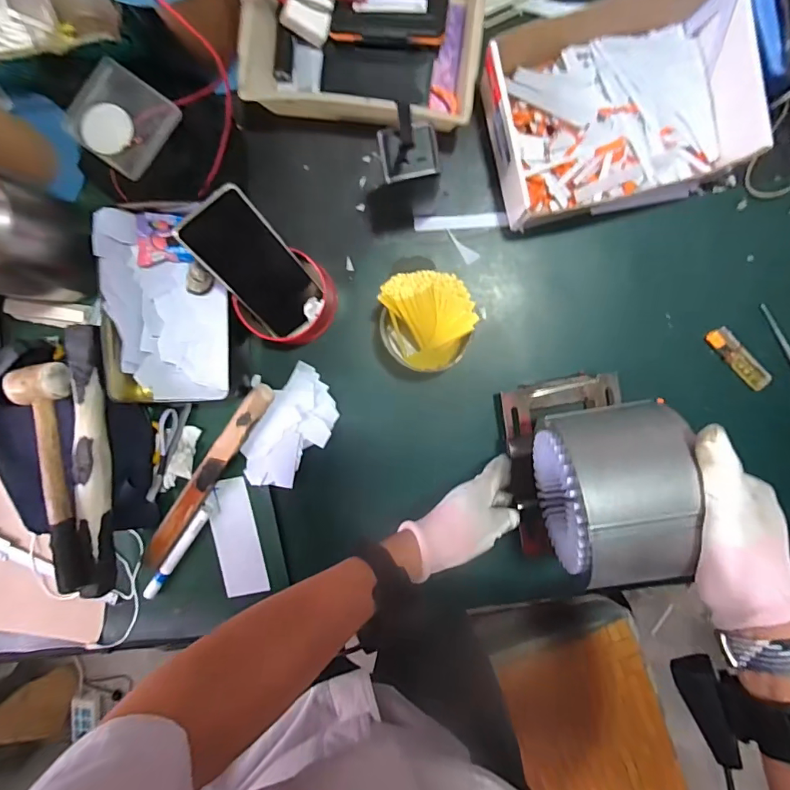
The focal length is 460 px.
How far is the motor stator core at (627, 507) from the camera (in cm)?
41.6
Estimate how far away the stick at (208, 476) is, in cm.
56.4
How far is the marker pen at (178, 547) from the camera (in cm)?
58.3
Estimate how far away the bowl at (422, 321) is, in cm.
50.4
